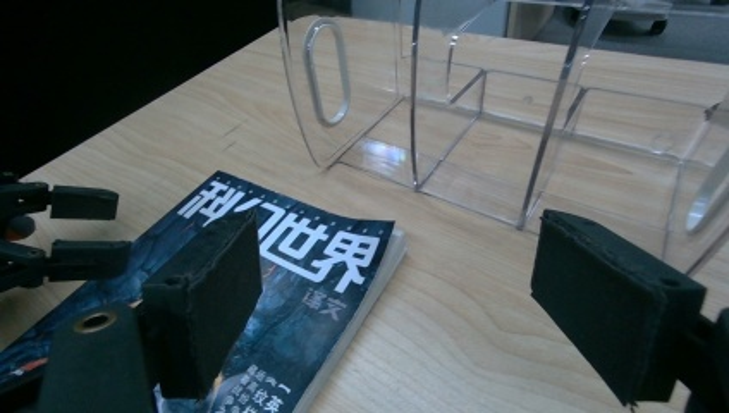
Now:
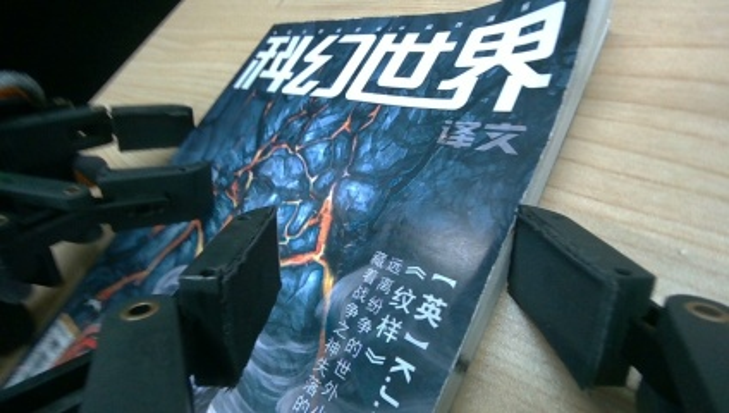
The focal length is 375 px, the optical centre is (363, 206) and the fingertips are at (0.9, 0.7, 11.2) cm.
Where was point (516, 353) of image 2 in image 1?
out of view
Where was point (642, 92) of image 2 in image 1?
[409, 295]
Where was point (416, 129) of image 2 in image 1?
[293, 289]
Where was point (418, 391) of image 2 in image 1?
out of view
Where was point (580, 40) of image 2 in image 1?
[379, 264]
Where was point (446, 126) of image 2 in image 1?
[308, 292]
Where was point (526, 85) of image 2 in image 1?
[353, 279]
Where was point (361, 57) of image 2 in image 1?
[273, 224]
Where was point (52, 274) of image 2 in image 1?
out of view
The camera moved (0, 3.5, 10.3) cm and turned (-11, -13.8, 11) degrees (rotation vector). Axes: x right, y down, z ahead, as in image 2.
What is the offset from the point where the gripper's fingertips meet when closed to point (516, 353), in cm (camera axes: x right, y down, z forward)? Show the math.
In image 1: out of view, so can't triangulate
Estimated depth ~ 9.8 cm
Right of the camera = (x - centre x) * depth / focal length = (516 - 363) * 9.8 / 375 = 4.0 cm
Down from the camera = (y - centre y) * depth / focal length = (353 - 206) * 9.8 / 375 = 3.8 cm
Offset = (right, down, depth) - fingertips = (4.0, 3.8, 9.8) - (0.9, 0.7, 11.2) = (3.1, 3.1, -1.4) cm
Between the fingers? no
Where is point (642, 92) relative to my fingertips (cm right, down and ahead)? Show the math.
In image 1: (409, 295)
Lens distortion: small
Without the rotation = (409, 295) rotated by (11, 13.8, -11) degrees = (513, 205)
Shift in x = 513 - 642 = -129 px
Pixels from centre = 513 - 363 = 150 px
Depth = (focal length * move right - pixels from centre * move ahead) / shift = (375 * 0 - 150 * 10.3) / (-129) = (0 - 1545) / (-129) = -1545 / (-129) = 12.0 cm
Right of the camera = (x - centre x) * depth / focal length = (642 - 363) * 12.0 / 375 = 8.9 cm
Down from the camera = (y - centre y) * depth / focal length = (92 - 206) * 12.0 / 375 = -3.6 cm
Offset = (right, down, depth) - fingertips = (8.9, -3.6, 12.0) - (0.9, 0.7, 11.2) = (8.0, -4.3, 0.8) cm
Between the fingers? no
